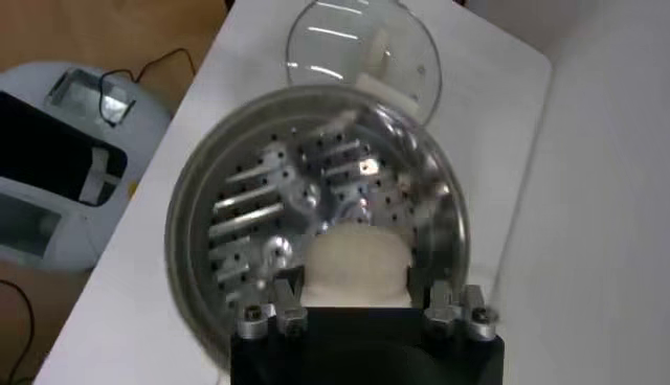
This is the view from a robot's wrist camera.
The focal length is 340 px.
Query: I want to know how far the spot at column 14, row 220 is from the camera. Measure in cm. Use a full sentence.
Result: The estimated depth of the spot at column 14, row 220 from the camera is 89.0 centimeters.
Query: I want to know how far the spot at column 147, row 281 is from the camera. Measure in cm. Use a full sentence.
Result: The estimated depth of the spot at column 147, row 281 from the camera is 48.1 centimeters.
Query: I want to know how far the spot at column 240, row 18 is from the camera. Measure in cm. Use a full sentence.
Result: The estimated depth of the spot at column 240, row 18 from the camera is 56.8 centimeters.
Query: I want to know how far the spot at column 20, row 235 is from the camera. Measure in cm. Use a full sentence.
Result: The estimated depth of the spot at column 20, row 235 from the camera is 88.9 centimeters.
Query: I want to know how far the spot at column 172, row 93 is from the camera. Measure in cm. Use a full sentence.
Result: The estimated depth of the spot at column 172, row 93 from the camera is 128.1 centimeters.
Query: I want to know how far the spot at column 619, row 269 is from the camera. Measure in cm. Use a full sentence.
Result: The estimated depth of the spot at column 619, row 269 from the camera is 41.7 centimeters.
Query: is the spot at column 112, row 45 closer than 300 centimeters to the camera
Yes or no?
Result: Yes
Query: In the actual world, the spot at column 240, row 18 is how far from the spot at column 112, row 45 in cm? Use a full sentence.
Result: distance from the spot at column 240, row 18 to the spot at column 112, row 45 is roughly 100.5 centimeters
